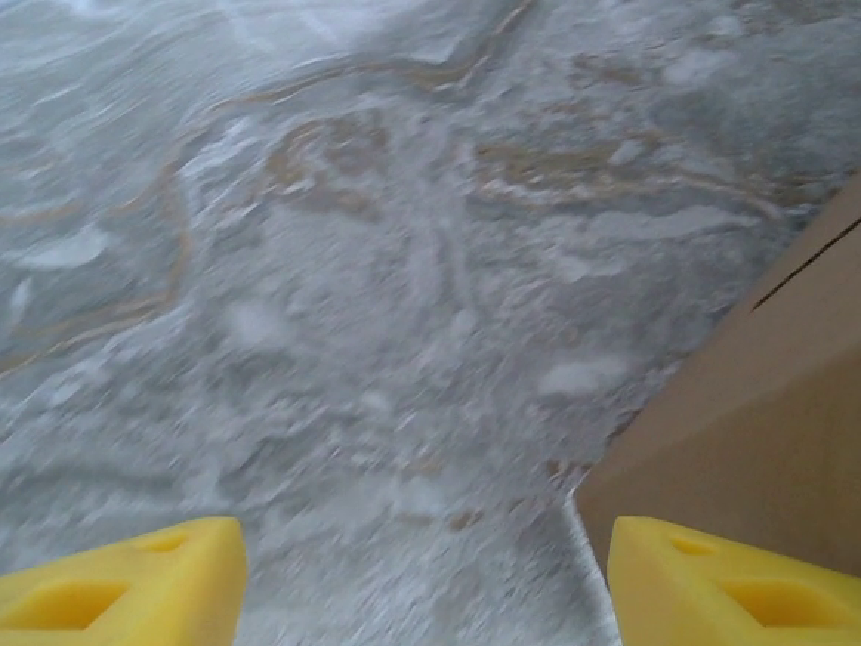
> side-to-side offset of the brown cardboard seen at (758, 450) from fingertips
A. right by 5cm
B. left by 5cm
A
